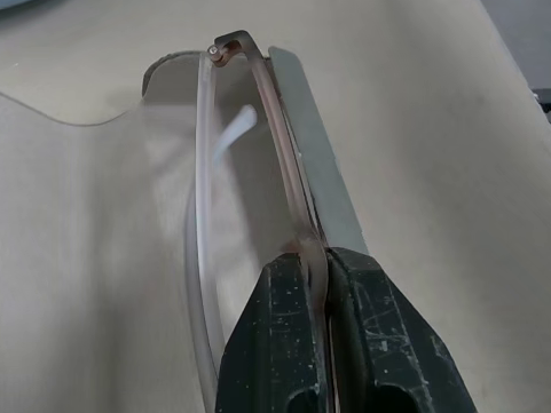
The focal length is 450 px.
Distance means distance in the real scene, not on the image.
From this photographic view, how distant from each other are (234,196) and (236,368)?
79 millimetres

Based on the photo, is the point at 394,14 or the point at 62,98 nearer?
the point at 62,98

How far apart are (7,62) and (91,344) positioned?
115 millimetres

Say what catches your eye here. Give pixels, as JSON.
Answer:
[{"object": "glasses", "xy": [284, 155]}]

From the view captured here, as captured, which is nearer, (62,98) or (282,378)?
(282,378)

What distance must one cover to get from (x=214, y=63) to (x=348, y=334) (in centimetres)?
10.7

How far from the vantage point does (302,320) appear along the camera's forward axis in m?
0.068

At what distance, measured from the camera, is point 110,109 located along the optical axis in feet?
0.544

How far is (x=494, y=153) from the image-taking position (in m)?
0.204

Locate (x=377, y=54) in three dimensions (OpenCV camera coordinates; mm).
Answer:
(49, -73, 218)

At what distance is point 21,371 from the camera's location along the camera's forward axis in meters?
0.109

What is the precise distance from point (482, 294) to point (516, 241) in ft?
0.104

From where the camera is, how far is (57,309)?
121 millimetres

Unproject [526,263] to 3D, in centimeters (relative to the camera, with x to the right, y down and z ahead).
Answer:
(9.9, 2.3, 17.9)

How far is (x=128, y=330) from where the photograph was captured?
0.128m

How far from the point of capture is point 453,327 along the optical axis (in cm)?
15.9

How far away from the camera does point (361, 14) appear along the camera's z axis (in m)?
0.228

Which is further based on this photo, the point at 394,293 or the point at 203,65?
the point at 203,65
